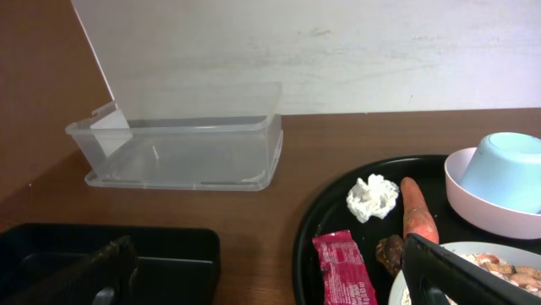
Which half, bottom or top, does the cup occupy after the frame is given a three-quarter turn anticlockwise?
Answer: Bottom
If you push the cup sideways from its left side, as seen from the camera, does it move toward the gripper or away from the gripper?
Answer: Away from the gripper
